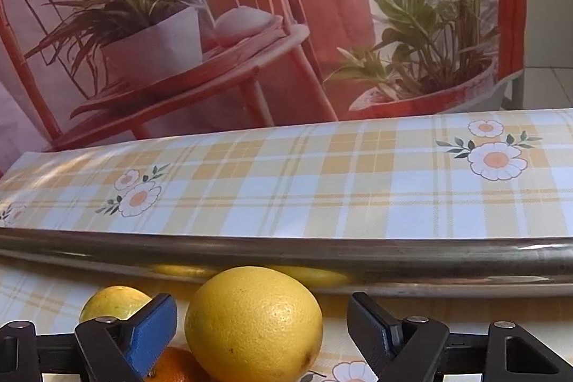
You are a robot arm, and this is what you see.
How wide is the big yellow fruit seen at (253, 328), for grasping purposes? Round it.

Approximately 2 in.

